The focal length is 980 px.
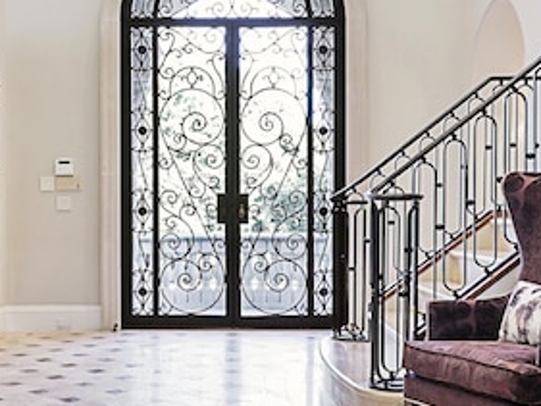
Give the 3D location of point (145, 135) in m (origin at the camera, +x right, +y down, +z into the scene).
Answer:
(-1.08, -0.58, 8.40)

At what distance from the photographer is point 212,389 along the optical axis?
18.5ft

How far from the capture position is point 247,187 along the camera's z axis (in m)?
8.42

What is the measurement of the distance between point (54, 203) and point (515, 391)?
5.55 m

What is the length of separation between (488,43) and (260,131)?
2011 millimetres

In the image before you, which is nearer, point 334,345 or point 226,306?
point 334,345

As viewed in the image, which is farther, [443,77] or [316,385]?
[443,77]

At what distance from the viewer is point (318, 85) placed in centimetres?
846

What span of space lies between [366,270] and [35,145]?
3.05m

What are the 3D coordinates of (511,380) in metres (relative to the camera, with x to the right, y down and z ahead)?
(0.86, 0.64, 3.56)

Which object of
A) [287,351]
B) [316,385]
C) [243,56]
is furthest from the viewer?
[243,56]

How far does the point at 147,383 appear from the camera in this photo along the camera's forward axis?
19.1 feet

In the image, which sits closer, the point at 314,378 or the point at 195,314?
the point at 314,378

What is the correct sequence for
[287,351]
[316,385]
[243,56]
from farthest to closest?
[243,56], [287,351], [316,385]

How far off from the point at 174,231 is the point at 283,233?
95 centimetres

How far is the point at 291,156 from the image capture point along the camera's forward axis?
8443 millimetres

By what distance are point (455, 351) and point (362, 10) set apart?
497 cm

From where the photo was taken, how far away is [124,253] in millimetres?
8337

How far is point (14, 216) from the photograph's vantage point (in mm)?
8305

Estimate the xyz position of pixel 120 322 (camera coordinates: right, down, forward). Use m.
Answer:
(-1.28, 1.01, 8.25)

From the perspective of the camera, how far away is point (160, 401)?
17.4ft

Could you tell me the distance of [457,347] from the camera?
3.96m

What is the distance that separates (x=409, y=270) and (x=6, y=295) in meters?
4.71
